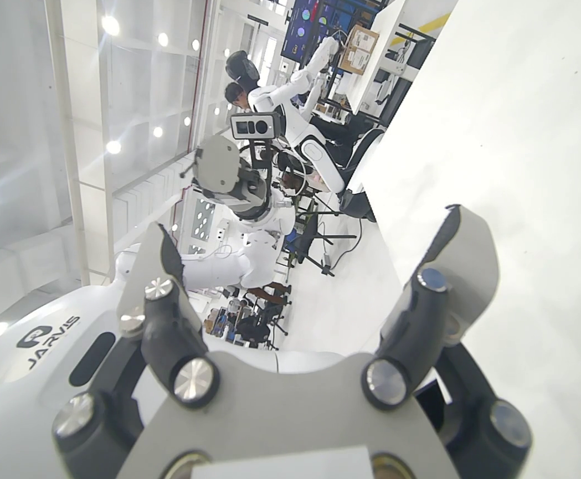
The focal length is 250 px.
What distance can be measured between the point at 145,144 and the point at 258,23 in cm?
307.5

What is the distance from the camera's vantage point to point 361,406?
0.06 metres

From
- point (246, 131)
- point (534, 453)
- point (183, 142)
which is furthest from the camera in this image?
point (183, 142)

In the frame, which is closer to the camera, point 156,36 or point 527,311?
point 527,311

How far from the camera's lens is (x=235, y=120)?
1.073 ft

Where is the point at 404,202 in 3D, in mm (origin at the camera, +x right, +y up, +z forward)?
(201, 66, 410)

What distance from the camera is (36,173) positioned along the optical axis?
2.96 m

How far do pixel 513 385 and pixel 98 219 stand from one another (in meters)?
4.47

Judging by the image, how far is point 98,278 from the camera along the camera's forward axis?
4.24 metres

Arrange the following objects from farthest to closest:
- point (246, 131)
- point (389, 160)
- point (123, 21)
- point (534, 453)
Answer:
point (123, 21)
point (389, 160)
point (246, 131)
point (534, 453)

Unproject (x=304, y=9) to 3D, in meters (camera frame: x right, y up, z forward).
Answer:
(0.187, 2.994, 2.802)

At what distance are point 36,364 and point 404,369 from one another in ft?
1.37

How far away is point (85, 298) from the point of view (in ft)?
1.41

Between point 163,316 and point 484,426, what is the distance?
0.09 meters

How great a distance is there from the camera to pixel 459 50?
0.34 meters

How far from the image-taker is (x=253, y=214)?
1.212 ft

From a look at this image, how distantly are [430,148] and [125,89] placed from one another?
4255mm

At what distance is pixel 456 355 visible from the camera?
80 millimetres

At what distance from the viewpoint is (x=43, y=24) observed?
226.6 cm

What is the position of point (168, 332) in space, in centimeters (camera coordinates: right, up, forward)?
(-3.3, -2.5, 7.6)

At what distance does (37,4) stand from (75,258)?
3100mm

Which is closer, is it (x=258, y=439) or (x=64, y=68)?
(x=258, y=439)

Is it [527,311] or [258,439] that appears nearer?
[258,439]
